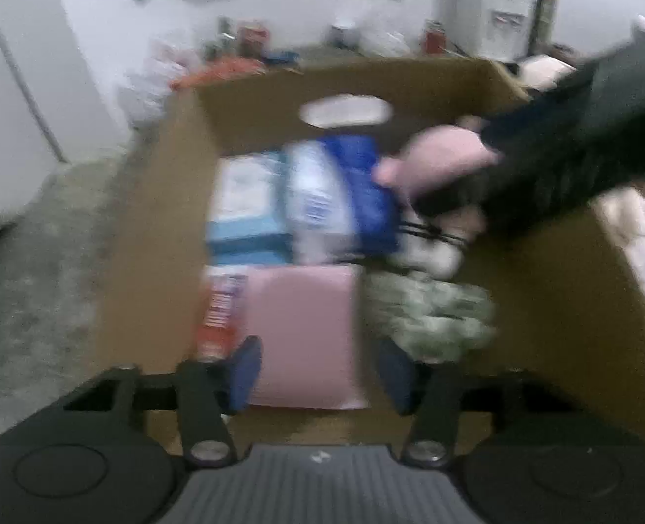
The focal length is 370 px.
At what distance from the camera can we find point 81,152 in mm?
1080

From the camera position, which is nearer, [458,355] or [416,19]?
[458,355]

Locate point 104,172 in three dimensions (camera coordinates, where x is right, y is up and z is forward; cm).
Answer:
(-70.5, 29.2, 102.2)

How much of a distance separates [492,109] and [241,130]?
21.8 centimetres

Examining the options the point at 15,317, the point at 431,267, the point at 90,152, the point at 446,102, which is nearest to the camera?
the point at 431,267

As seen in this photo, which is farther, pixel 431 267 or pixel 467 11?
pixel 467 11

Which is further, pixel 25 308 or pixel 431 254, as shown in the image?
pixel 25 308

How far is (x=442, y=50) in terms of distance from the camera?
127.4cm

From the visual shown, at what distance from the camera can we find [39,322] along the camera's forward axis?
71.5cm

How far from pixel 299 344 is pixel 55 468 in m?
0.162

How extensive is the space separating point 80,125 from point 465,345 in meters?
1.305

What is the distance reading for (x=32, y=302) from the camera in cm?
74.7

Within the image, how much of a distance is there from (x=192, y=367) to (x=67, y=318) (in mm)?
858

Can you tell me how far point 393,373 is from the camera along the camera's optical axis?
0.389 ft

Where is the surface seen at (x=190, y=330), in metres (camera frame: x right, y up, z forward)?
(-0.085, -0.044, 0.225)

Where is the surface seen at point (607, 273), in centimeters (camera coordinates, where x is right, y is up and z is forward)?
(15.3, -0.5, 15.5)

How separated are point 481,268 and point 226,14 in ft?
5.111

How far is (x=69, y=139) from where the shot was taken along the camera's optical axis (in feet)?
3.342

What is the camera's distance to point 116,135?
3.523ft

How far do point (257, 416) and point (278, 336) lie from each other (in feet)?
0.168

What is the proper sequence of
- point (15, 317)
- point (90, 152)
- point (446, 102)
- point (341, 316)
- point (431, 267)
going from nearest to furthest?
point (341, 316)
point (431, 267)
point (446, 102)
point (15, 317)
point (90, 152)

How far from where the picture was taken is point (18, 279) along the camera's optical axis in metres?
0.786

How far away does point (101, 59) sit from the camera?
2.927 feet
